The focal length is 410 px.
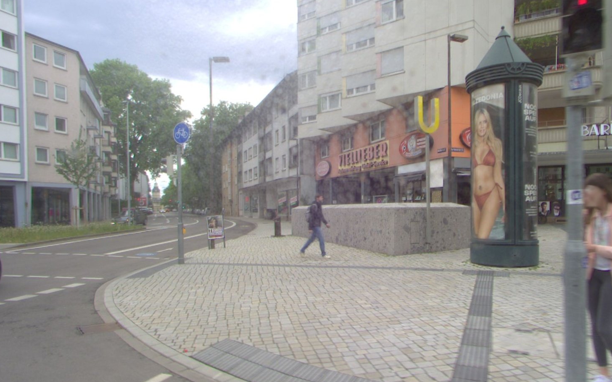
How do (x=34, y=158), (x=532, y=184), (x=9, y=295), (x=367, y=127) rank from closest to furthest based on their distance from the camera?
(x=9, y=295), (x=532, y=184), (x=367, y=127), (x=34, y=158)

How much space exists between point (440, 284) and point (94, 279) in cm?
771

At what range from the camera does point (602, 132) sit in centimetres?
1912

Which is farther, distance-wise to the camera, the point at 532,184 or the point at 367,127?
the point at 367,127

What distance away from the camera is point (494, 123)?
362 inches

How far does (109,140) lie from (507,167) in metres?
58.5

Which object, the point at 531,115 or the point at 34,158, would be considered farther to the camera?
the point at 34,158

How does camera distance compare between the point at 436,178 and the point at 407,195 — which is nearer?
the point at 436,178

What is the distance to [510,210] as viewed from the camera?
895 cm

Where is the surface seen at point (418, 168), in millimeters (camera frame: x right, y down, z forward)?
(6207, -1198, 22512)

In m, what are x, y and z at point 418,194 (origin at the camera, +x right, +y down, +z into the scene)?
(6.37, 0.23, 23.02)

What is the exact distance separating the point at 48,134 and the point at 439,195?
34117 millimetres

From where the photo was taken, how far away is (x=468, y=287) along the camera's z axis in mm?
7257

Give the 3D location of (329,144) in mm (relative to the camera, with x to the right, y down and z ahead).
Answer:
(1996, -3636, 34066)

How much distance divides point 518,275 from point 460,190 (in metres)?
17.0

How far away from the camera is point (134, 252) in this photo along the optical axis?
15696mm

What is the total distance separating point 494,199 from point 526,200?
0.65 meters

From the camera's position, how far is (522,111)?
8.99 meters

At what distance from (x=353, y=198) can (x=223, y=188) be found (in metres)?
45.1

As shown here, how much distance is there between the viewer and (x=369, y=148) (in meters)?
27.4

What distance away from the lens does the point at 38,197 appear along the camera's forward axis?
42.2 m

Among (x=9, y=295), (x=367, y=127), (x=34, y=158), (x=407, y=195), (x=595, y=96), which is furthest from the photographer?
(x=34, y=158)

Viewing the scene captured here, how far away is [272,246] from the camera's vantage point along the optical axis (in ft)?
51.9
